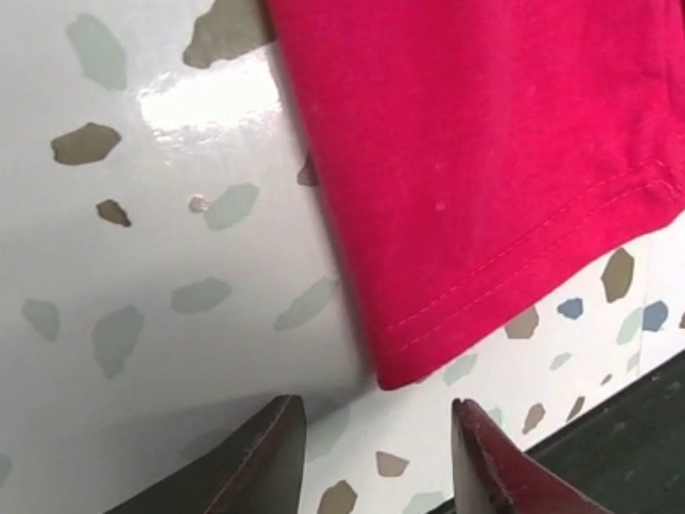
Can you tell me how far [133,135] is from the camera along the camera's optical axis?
0.378ft

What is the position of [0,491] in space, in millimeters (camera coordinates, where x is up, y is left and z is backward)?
(-43, 63, -125)

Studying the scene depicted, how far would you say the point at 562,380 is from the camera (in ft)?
0.662

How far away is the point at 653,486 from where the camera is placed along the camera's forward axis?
0.824 ft

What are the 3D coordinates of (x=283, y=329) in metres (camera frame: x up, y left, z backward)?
(-0.016, 0.012, -0.143)

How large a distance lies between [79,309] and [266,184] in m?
0.040

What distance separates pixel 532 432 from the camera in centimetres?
20.4

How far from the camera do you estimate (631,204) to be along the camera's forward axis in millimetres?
173

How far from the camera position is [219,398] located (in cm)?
14.1

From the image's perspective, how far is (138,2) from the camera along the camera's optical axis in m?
0.109

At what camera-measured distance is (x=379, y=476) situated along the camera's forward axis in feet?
0.573

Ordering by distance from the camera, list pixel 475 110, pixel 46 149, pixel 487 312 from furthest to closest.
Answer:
1. pixel 487 312
2. pixel 475 110
3. pixel 46 149

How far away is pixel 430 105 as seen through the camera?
0.132 meters

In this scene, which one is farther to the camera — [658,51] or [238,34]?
[658,51]

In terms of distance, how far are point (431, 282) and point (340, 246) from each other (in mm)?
24

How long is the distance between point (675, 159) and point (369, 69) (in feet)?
0.324

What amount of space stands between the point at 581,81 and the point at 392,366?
0.263 ft

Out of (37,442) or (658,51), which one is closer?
(37,442)

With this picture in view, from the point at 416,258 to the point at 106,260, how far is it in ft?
0.207

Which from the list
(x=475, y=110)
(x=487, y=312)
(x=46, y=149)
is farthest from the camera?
(x=487, y=312)

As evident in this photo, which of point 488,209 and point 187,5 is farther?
point 488,209

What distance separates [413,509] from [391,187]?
103 mm

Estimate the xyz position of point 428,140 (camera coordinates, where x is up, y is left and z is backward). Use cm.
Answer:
(2.4, -1.8, -13.5)
